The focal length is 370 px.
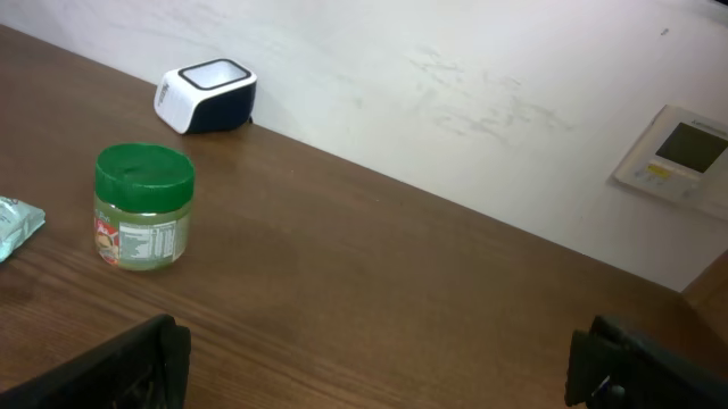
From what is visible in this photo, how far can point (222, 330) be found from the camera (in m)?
0.277

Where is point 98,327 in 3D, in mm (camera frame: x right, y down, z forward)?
(-177, 84, 246)

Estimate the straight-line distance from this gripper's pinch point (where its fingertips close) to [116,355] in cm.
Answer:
5.3

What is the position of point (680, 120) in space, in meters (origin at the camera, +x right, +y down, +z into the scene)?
(0.470, -0.121, 0.537)

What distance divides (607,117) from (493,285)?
1.061 ft

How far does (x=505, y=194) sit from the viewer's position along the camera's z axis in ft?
2.055

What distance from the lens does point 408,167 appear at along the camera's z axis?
0.628 metres

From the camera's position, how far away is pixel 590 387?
84mm

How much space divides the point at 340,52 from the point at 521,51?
265 mm

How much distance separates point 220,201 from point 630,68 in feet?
1.913

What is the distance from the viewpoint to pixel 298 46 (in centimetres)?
56.9

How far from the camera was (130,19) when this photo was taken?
0.587 metres

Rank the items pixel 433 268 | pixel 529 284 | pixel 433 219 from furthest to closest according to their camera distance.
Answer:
pixel 433 219 > pixel 529 284 > pixel 433 268

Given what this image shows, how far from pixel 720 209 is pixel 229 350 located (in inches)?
29.53

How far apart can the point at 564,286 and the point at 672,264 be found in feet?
0.911

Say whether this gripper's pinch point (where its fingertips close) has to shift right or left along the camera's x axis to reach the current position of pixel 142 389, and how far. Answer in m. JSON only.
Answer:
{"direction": "left", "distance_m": 0.047}

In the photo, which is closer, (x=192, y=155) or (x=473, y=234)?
(x=192, y=155)

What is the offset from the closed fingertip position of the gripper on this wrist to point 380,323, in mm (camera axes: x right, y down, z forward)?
(18, 76, 247)

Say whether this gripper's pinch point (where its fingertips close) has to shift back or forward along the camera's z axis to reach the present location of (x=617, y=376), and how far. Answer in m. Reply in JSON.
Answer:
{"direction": "back", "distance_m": 0.019}

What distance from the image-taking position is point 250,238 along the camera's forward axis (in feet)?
1.241

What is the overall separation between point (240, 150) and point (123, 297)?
0.297 m

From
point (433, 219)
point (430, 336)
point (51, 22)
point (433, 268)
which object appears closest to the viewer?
point (430, 336)

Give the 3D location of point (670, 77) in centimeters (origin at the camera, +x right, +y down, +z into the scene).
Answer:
(43.9, -17.8, 51.7)

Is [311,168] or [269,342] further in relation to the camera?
[311,168]

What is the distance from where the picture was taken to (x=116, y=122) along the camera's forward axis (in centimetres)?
48.0

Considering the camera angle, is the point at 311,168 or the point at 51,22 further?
the point at 51,22

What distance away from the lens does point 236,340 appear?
0.899 ft
